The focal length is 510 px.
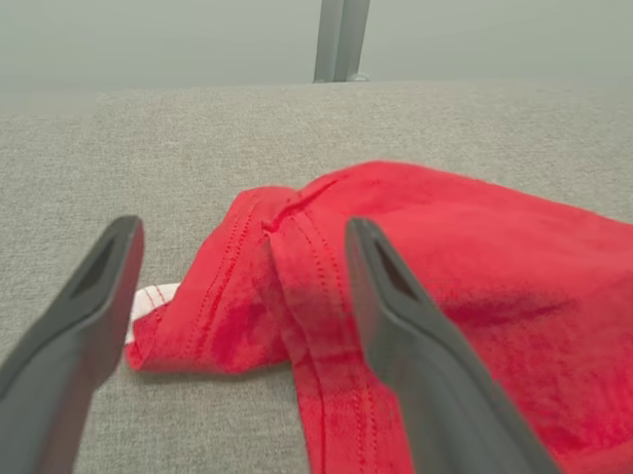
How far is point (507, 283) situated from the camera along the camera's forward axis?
6.34 inches

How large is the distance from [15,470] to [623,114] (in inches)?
17.50

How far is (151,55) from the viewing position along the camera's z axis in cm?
63.8

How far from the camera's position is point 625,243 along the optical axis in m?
0.20

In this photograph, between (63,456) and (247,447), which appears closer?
(63,456)

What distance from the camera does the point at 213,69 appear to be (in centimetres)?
67.6

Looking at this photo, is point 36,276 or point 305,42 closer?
point 36,276

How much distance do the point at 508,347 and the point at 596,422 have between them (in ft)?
0.10

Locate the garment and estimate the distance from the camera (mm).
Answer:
[497,314], 163 mm

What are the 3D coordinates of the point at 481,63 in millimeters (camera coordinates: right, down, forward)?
(240, -256, 769)

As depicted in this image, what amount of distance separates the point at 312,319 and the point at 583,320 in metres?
0.08

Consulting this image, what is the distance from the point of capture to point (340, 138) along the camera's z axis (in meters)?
0.33

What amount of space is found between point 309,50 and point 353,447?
2.055 ft

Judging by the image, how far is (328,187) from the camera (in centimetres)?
19.2

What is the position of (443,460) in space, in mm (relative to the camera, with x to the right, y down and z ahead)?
(17, 30, 72)

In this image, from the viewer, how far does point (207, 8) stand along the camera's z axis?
2.038 ft

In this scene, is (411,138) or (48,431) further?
(411,138)

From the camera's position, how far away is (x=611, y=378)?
164 millimetres
